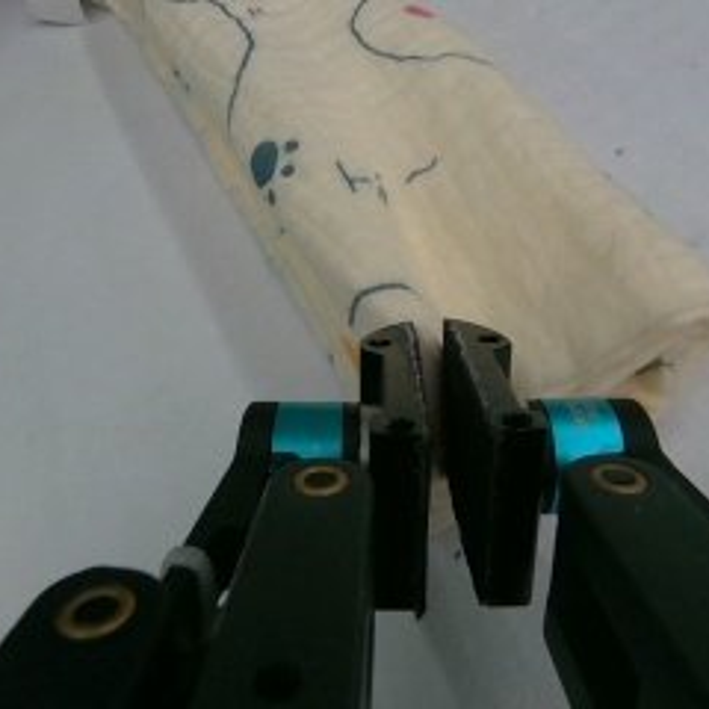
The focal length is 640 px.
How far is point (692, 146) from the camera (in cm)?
14.9
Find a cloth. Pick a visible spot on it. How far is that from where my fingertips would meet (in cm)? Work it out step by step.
Where the fingertips would meet: pixel (412, 403), depth ≈ 11.2 cm
Cloth: pixel (429, 208), depth ≈ 14.2 cm
Ahead = object depth - fingertip depth = 14.2 - 11.2 = 3.0 cm
Right of the fingertips ≈ 0.6 cm
Down from the fingertips ≈ -4.1 cm
Straight-line distance = sqrt(ahead^2 + right^2 + down^2) = sqrt(3.0^2 + 0.6^2 + (-4.1)^2) = 5.1 cm
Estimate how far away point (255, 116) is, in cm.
16.7
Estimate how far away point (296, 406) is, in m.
0.09
